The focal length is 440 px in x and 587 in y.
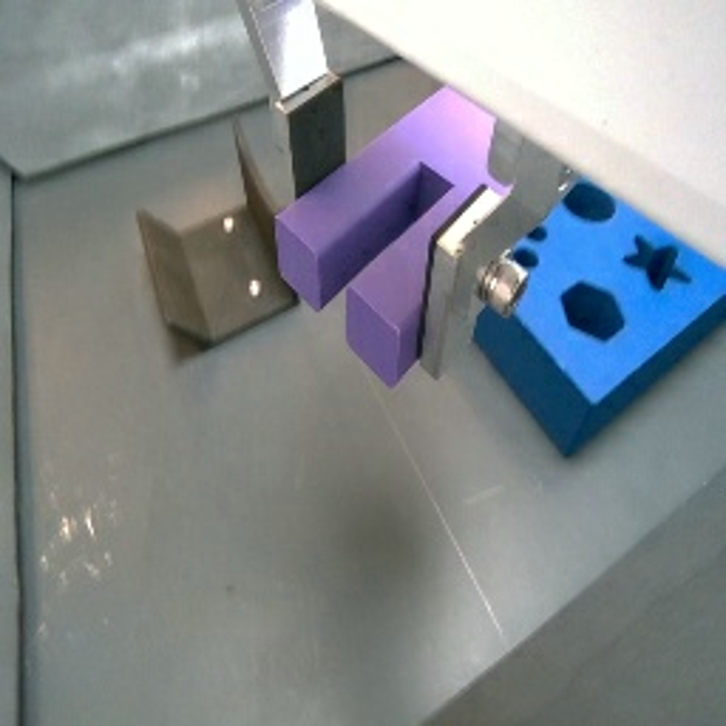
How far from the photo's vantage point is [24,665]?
25.1 cm

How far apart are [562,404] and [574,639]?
110 millimetres

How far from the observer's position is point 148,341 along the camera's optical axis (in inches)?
14.47

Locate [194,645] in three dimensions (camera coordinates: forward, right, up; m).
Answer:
(0.254, -0.093, -0.122)

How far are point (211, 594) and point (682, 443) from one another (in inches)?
12.86

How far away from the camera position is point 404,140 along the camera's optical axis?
0.161 m

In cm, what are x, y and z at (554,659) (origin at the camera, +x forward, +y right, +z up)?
(22.4, 10.2, -11.4)

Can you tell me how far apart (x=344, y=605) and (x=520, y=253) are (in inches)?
9.06

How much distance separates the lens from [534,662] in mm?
227

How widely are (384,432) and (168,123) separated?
40.0 cm

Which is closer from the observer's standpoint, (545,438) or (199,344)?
(545,438)

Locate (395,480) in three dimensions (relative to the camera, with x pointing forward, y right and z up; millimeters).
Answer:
(301, 28, -60)

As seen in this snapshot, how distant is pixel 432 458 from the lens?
1.014 feet

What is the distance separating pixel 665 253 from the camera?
33.8 centimetres

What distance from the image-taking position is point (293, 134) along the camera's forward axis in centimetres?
13.3

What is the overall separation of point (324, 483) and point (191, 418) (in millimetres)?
110

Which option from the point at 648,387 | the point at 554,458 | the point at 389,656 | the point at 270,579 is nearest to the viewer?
the point at 389,656

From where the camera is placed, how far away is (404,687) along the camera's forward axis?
0.789 ft

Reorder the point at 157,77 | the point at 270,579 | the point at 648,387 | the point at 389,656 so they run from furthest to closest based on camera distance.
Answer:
the point at 157,77, the point at 648,387, the point at 270,579, the point at 389,656

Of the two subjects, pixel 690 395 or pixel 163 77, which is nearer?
pixel 690 395

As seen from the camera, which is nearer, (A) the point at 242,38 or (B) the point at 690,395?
(B) the point at 690,395

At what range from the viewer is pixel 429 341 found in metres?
0.124

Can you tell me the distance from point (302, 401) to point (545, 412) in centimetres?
17.6
